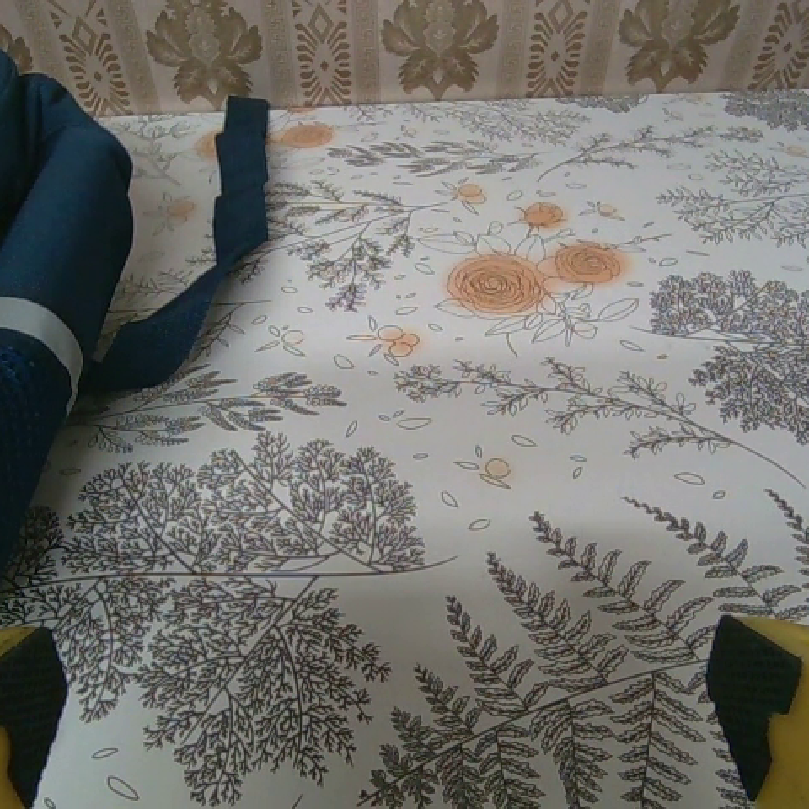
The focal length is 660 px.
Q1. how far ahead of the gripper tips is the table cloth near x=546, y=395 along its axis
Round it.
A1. 14cm

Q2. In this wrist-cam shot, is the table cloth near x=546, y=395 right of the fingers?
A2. yes

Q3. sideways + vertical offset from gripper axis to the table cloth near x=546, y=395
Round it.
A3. 6cm to the right; 2cm down

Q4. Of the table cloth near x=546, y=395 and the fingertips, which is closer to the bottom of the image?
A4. the fingertips

